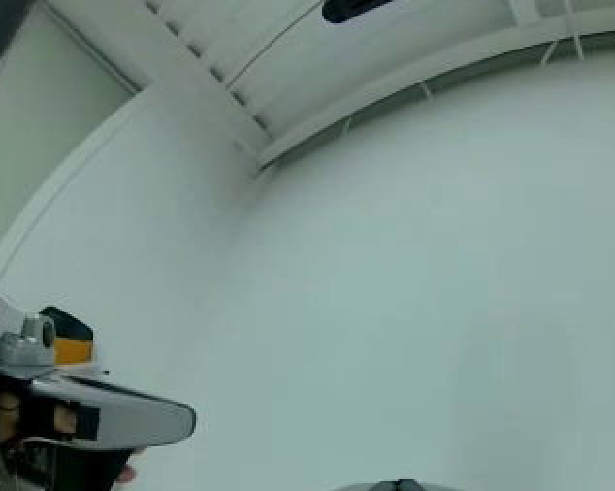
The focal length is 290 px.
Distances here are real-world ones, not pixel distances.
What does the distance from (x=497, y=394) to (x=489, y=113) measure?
1049 mm

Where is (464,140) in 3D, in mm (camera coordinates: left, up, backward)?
(-505, 387, -928)

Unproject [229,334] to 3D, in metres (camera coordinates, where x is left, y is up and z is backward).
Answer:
(0.301, -0.319, -1.095)

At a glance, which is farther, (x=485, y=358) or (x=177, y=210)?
(x=177, y=210)

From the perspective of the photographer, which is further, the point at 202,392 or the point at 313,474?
the point at 202,392

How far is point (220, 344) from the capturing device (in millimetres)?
1103

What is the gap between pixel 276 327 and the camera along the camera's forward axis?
2.921 feet

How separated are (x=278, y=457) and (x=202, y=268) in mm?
1577

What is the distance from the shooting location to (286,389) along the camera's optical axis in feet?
2.20

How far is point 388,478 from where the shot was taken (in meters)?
0.35

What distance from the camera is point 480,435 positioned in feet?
0.98

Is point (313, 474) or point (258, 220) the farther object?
point (258, 220)

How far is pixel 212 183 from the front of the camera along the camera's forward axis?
7.280 feet

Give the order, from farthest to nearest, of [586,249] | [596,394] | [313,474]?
1. [313,474]
2. [586,249]
3. [596,394]

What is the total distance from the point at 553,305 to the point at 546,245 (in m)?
0.14

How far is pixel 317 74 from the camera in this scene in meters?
1.82

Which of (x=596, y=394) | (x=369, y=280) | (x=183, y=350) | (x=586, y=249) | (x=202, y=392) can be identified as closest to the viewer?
(x=596, y=394)

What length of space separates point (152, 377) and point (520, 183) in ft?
6.19

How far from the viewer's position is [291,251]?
3.861 feet

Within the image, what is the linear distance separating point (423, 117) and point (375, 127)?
14.10 inches

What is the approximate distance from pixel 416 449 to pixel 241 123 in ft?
8.10

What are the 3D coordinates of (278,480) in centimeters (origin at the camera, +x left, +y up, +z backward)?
(9.1, -47.0, -49.4)

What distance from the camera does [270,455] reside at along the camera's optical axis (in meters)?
0.56
